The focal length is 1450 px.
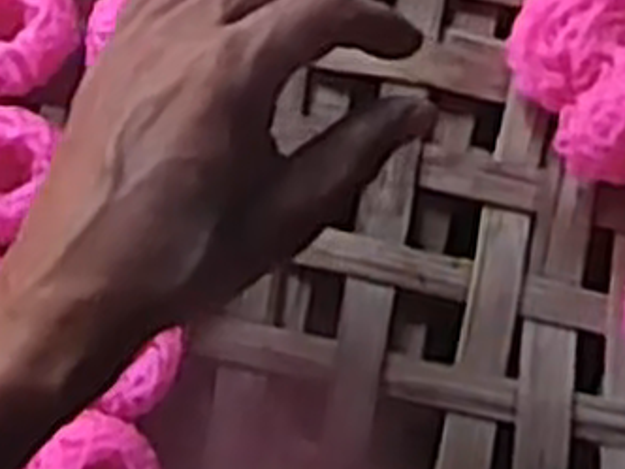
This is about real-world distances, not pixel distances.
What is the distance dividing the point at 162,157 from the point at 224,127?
0.76 inches

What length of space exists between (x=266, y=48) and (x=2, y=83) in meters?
0.162

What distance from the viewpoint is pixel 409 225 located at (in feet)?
1.859

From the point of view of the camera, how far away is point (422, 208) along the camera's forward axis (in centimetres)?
57.0

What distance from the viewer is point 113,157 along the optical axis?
0.404 m

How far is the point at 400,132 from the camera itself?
0.441 m

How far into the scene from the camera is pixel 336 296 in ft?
1.824

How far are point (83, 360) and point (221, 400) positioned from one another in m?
0.147

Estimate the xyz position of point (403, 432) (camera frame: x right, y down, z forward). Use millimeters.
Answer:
(34, 74, 550)

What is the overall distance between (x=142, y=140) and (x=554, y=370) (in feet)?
0.726

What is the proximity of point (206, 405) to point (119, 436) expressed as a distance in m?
0.042

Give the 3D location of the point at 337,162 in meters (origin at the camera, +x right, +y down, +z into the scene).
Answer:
(0.007, -0.021, 0.426)

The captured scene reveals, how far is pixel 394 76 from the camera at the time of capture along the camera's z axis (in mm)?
565

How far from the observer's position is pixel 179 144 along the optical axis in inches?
15.73

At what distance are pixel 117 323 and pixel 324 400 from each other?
15.9 centimetres

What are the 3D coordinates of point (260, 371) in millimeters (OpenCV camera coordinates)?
(-20, 52, 549)

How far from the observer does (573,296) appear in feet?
1.849

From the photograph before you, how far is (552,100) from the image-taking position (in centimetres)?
55.1
